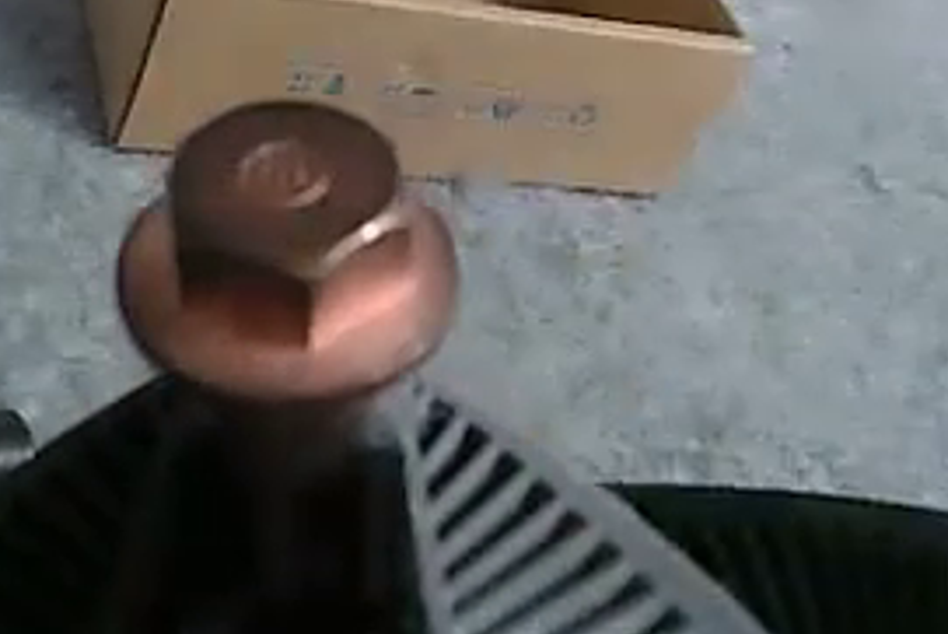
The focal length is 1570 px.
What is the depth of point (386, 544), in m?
0.109
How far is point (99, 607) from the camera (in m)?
0.100
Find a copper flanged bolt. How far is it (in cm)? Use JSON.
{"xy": [285, 274], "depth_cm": 9.8}
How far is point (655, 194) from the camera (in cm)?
43.8
